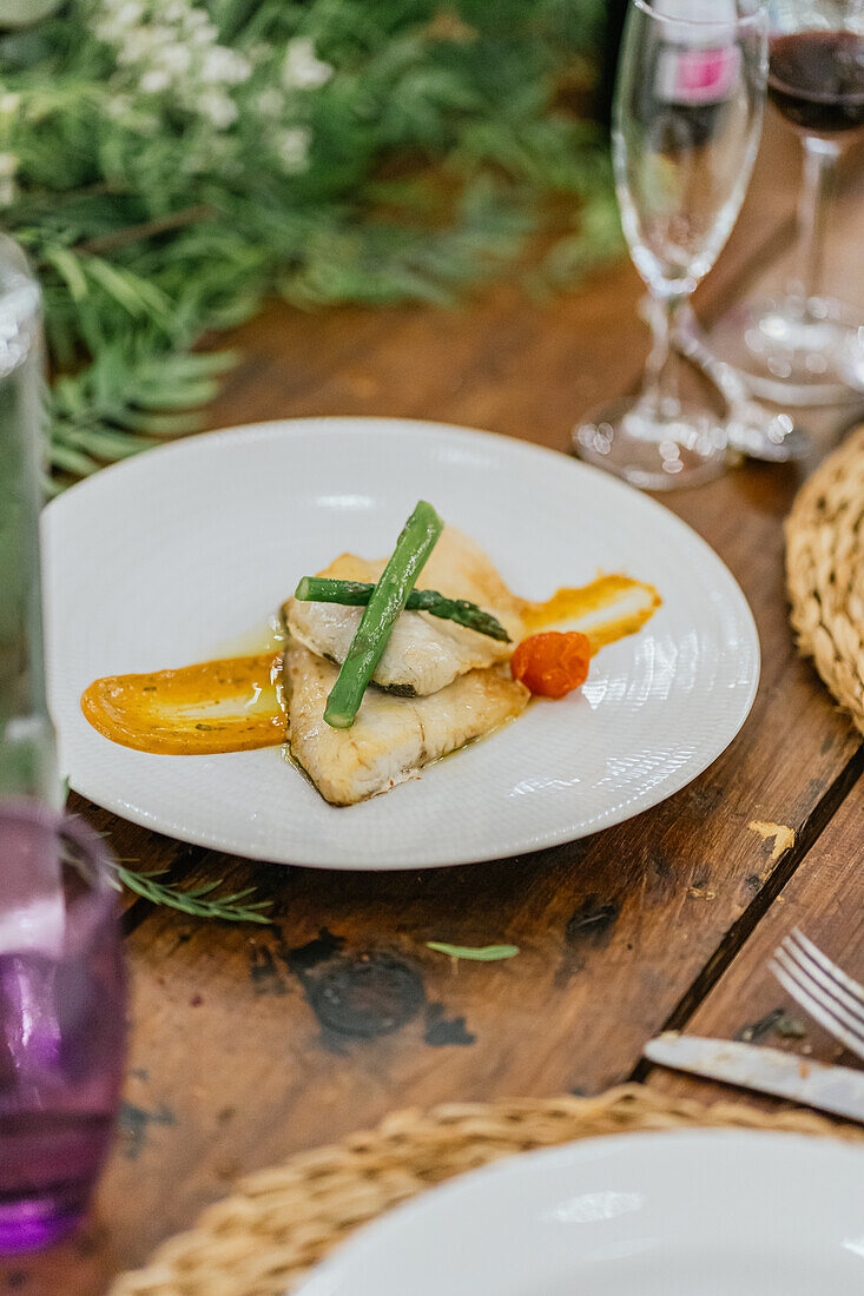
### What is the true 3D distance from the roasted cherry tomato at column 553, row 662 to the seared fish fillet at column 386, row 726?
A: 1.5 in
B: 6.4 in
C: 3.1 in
C

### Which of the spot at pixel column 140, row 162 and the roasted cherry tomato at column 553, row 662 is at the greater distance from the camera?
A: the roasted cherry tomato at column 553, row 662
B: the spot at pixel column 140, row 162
B

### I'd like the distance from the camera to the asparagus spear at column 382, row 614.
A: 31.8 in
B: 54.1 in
A

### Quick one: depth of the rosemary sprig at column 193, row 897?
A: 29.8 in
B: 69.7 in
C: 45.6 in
A

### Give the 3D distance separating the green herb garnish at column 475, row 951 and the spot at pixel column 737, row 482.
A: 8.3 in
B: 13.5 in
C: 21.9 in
B

